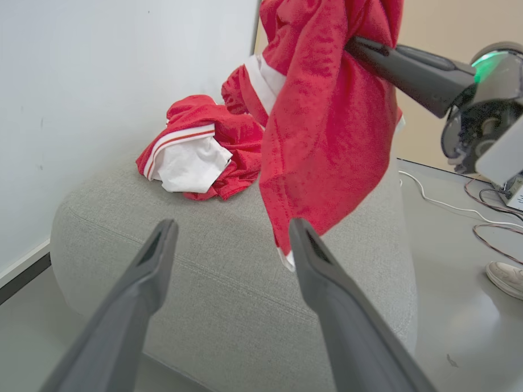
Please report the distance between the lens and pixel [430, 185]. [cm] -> 142.5 centimetres
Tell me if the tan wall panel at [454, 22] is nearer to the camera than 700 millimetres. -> No
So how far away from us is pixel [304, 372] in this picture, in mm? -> 320 millimetres
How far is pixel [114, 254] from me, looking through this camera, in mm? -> 354 millimetres
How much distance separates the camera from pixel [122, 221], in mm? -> 366 millimetres
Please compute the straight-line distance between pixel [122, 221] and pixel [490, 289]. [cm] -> 104.3 centimetres
